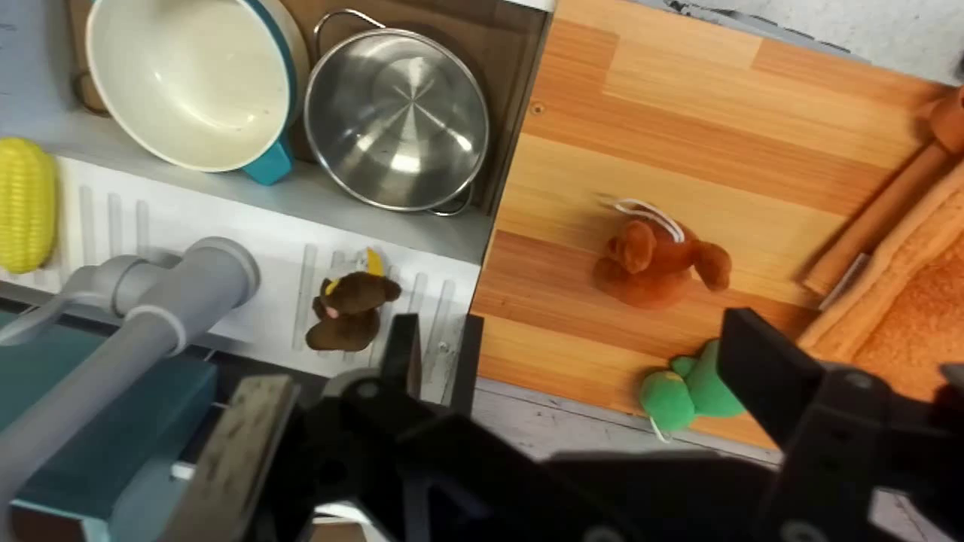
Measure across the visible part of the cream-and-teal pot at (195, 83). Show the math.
Real size: about 12.4 cm
Edge pixels: (97, 92), (295, 92)
Size in pixels = 295 - 97 = 198 px
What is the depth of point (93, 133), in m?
0.38
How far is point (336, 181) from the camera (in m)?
0.38
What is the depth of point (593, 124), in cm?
30.3
